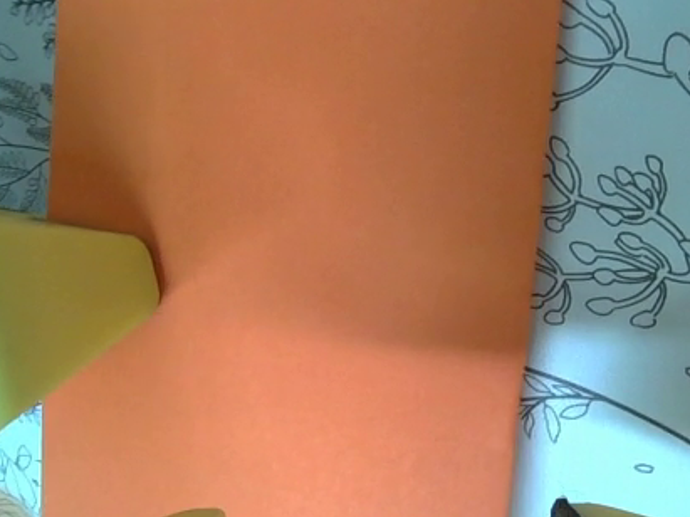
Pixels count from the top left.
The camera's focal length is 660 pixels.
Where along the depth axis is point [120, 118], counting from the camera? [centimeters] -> Approximately 13.9 cm
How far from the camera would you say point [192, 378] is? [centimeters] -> Approximately 14.0 cm
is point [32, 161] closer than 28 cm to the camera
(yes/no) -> Yes
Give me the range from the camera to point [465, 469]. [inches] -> Approximately 4.7 in
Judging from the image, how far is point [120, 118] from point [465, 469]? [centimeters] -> Approximately 9.8 cm
